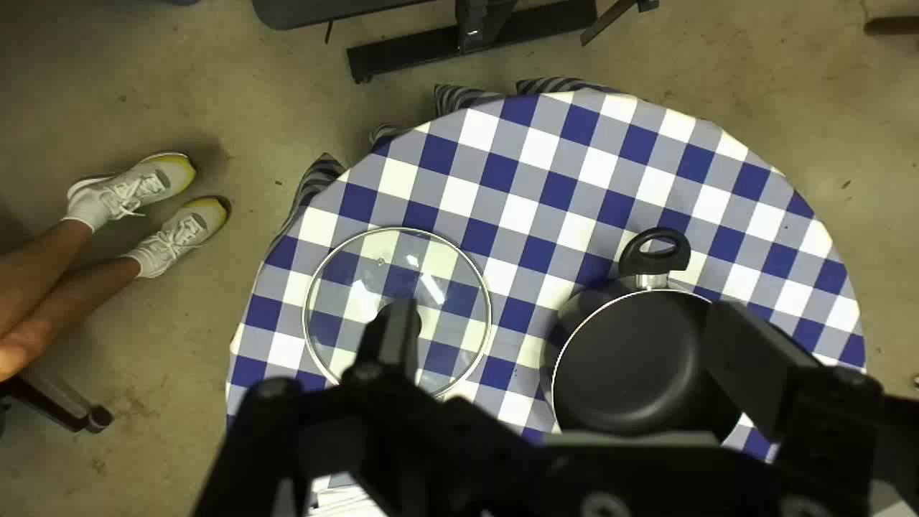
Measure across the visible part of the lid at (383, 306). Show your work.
Physical size ≈ 24.4 cm
Edge pixels: (306, 298), (490, 318)
Apparent size = sqrt((490 - 306)^2 + (318 - 298)^2) = 185 px
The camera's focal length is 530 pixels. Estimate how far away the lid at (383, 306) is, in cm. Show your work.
Distance from the camera = focal length * physical size / apparent size = 530 * 24.4 / 185 = 69.9 cm
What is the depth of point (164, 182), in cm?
113.4
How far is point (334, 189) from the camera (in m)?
0.661
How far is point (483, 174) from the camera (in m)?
0.670
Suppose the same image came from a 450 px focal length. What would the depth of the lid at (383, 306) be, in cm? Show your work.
Distance from the camera = focal length * physical size / apparent size = 450 * 24.4 / 185 = 59.4 cm
